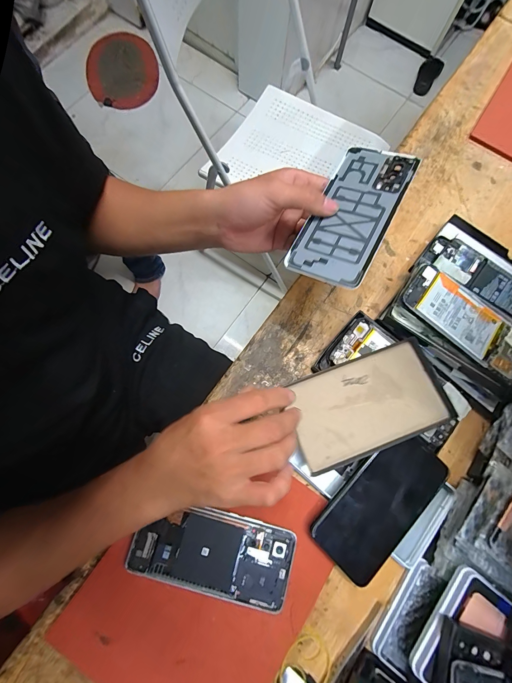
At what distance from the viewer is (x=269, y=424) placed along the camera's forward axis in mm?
244

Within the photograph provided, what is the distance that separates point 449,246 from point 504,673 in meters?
0.43

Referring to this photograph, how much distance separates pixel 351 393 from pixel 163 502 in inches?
8.69

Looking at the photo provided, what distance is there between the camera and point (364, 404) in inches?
13.07

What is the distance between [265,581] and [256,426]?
0.18 metres

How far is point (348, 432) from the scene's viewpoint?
32.3cm

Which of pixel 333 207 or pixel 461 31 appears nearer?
pixel 333 207

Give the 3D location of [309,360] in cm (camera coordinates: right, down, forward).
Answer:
(6.7, 2.4, 36.7)

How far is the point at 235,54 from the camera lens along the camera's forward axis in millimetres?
1196

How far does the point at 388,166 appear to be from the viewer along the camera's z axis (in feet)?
0.96

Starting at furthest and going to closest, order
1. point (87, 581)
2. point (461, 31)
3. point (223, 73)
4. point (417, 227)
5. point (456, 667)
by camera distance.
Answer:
point (461, 31) > point (223, 73) > point (417, 227) > point (87, 581) > point (456, 667)

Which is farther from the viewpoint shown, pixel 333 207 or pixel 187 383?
pixel 187 383

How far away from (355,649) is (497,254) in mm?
498

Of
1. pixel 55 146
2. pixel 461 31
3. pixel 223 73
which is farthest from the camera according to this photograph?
pixel 461 31

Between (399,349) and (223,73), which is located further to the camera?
(223,73)

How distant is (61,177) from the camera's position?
37.1 cm

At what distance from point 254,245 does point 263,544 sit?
1.041ft

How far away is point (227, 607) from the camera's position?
29.2 centimetres

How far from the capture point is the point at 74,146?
364 millimetres

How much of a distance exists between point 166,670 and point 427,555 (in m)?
0.28

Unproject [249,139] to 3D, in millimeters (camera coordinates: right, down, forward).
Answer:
(-17, -563, 816)

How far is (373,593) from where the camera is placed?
0.30 m

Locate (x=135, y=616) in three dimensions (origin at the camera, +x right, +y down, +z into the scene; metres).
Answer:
(-0.119, 0.270, 0.287)
